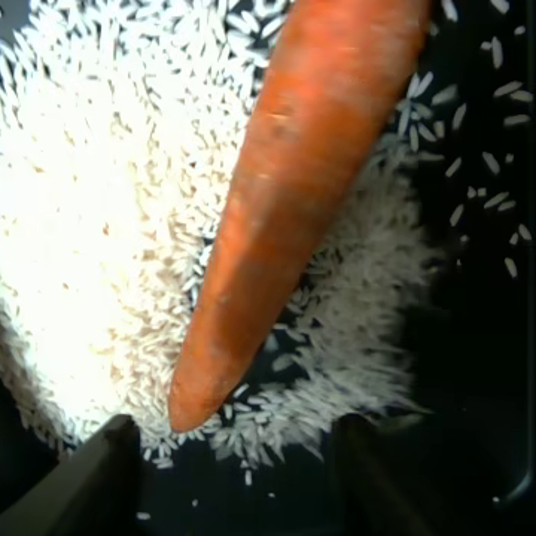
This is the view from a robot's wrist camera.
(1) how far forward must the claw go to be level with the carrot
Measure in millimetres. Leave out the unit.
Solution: 30
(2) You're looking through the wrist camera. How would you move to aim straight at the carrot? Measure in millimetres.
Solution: right: 22, then up: 66
